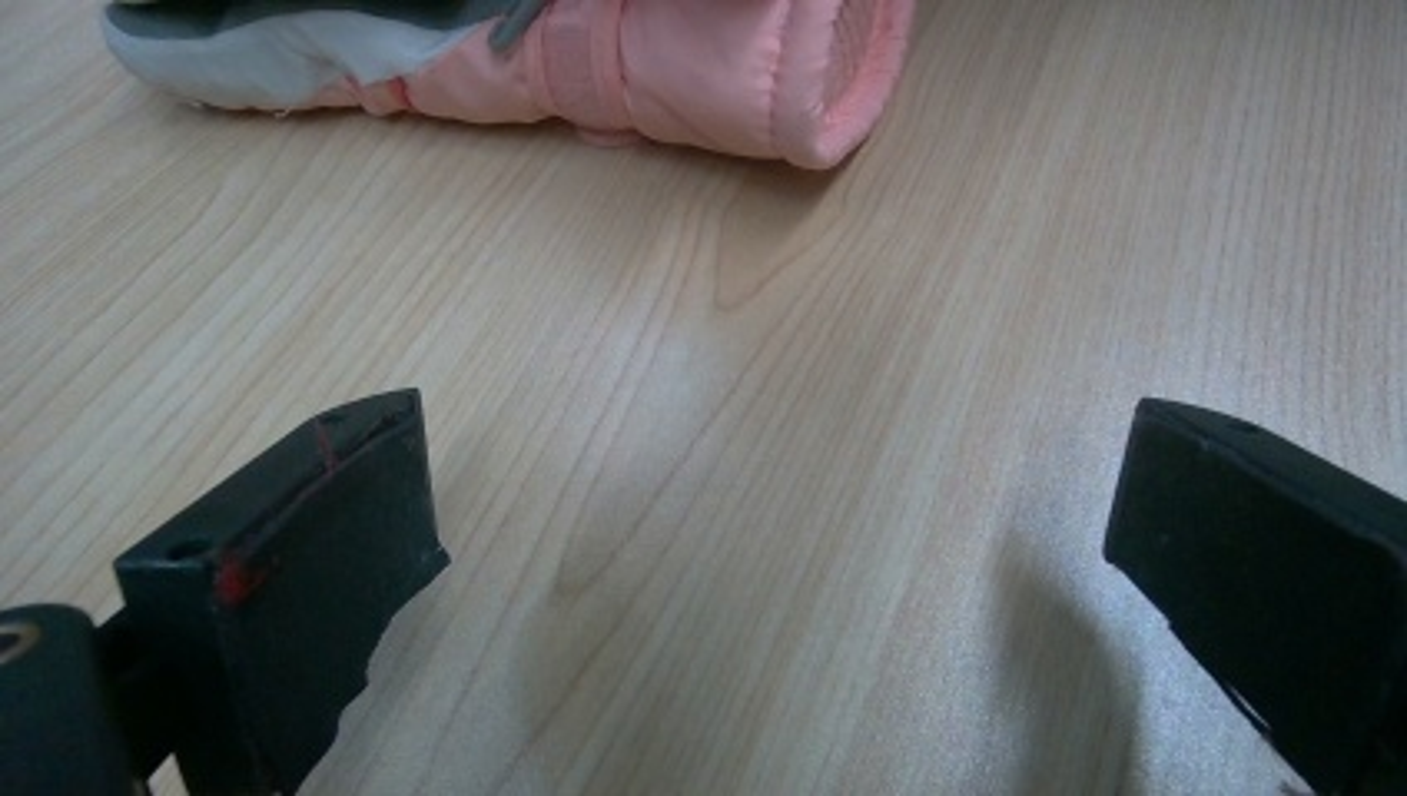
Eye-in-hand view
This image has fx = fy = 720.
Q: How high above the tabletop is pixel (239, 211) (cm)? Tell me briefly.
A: It's 0.0 cm up.
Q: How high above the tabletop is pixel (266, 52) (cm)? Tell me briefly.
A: Its height is 1.8 cm.
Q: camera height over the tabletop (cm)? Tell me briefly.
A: It's 10.8 cm up.
